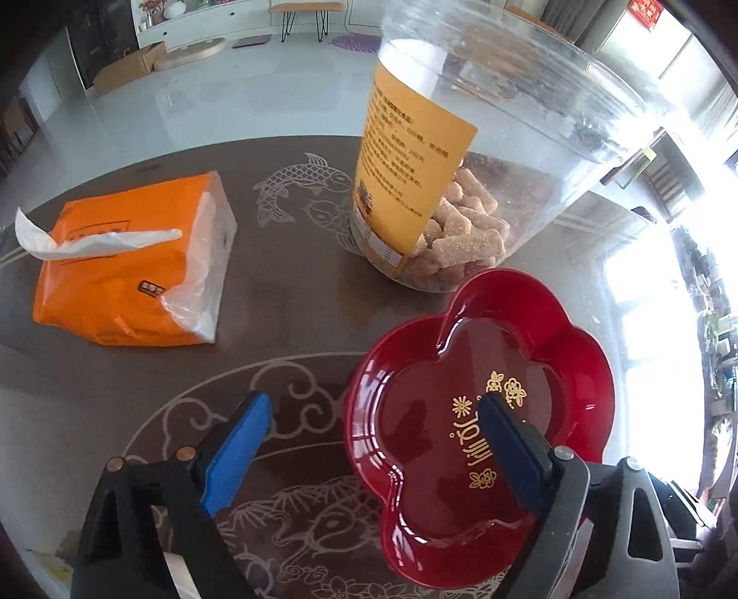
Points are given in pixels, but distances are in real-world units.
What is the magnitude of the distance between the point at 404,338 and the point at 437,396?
4.2 cm

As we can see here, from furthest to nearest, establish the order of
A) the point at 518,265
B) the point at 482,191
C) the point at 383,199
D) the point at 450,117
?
the point at 518,265, the point at 383,199, the point at 482,191, the point at 450,117

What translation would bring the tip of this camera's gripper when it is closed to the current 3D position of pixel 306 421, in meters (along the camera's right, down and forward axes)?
(-0.033, 0.017, 0.001)

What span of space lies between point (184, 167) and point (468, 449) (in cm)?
27.7

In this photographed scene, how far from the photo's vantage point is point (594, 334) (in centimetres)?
18.1

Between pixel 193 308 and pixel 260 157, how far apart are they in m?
0.132

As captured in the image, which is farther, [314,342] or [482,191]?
[314,342]

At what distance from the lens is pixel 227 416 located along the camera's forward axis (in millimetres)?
125

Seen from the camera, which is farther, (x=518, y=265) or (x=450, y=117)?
(x=518, y=265)

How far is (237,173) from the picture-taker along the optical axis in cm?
16.8

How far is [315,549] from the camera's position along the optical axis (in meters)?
0.110

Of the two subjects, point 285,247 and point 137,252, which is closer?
point 137,252

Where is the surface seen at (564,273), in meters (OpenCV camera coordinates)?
(0.156, -0.036, 0.192)

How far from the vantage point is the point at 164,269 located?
9.3cm

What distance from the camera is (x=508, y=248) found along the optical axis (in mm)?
133

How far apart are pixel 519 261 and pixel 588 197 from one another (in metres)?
0.188

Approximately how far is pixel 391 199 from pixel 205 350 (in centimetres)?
12.0

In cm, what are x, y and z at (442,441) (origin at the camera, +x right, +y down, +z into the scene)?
(3.6, 6.5, 13.5)

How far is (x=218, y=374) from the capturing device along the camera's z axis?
0.427 ft

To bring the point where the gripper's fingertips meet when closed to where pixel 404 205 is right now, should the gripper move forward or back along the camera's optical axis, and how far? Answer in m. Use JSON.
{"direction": "back", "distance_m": 0.022}

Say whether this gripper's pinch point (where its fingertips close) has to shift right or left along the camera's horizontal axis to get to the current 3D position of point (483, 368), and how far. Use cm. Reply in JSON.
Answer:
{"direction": "right", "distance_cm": 6.1}

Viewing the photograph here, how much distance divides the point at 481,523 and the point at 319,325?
0.490ft

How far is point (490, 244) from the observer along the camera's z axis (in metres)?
0.123

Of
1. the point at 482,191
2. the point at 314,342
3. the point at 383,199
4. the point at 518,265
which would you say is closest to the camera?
the point at 482,191

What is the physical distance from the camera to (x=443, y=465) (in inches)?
5.17

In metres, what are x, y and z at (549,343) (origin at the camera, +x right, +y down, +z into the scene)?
(0.106, 0.016, 0.148)

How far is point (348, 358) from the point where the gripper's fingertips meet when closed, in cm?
2.3
